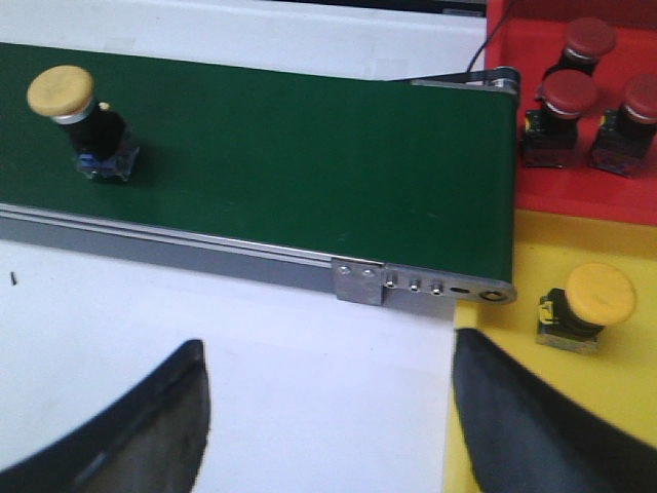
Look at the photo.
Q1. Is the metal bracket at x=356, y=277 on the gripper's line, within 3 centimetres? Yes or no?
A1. no

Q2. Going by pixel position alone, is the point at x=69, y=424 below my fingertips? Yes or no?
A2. yes

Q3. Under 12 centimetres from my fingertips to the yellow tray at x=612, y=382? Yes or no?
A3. no

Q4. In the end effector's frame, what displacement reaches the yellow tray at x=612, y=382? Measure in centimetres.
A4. right 18.3 centimetres, down 13.6 centimetres, forward 18.2 centimetres

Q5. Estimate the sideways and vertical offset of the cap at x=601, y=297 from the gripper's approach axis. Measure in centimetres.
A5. right 15.0 centimetres, down 6.2 centimetres

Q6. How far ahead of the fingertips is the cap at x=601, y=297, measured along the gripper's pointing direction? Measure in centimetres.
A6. 15.8 centimetres

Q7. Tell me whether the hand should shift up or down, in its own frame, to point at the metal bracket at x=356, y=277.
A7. down

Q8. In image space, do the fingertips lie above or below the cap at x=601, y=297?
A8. below

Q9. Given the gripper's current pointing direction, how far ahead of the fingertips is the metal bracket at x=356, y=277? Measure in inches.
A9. 8.0 inches

